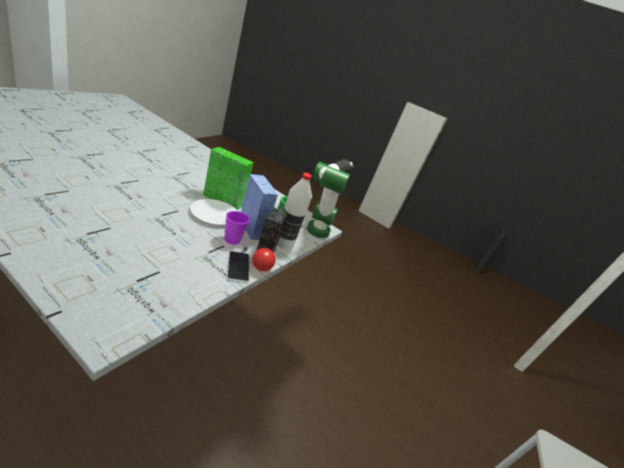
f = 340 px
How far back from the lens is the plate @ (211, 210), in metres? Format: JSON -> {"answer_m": 1.41}
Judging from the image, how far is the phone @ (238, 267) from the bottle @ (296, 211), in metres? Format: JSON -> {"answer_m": 0.30}
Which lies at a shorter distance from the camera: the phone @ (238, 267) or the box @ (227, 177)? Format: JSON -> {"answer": "phone"}
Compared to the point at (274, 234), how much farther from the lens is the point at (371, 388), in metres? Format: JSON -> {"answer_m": 0.73}
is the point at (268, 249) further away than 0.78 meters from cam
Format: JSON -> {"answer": true}
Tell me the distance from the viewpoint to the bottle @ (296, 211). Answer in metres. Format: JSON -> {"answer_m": 1.28}
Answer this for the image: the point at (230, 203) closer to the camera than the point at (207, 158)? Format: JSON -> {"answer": true}
